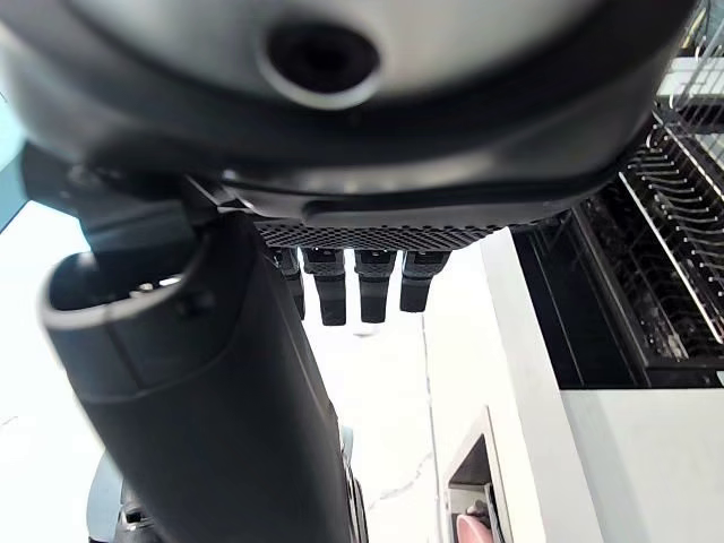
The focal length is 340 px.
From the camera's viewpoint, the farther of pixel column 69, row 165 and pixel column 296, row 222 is pixel column 296, row 222.
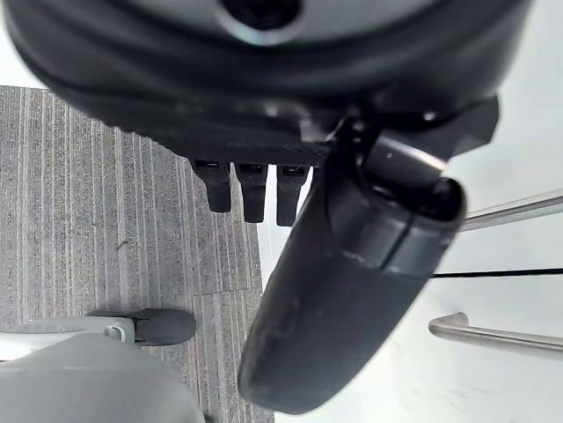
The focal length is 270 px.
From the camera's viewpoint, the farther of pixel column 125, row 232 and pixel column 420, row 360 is pixel column 125, row 232.
